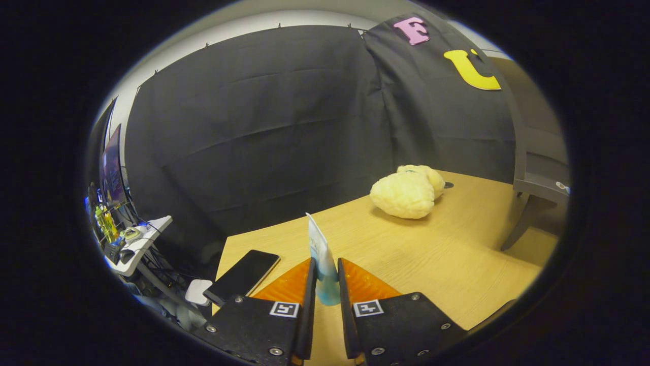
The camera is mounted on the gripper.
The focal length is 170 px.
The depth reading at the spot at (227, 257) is 27.5 cm.
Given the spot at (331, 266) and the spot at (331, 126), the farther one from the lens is the spot at (331, 126).
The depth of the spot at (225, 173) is 68.6 cm.
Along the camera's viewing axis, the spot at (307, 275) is 11.1 cm out.
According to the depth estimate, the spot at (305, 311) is 6.6 cm from the camera.
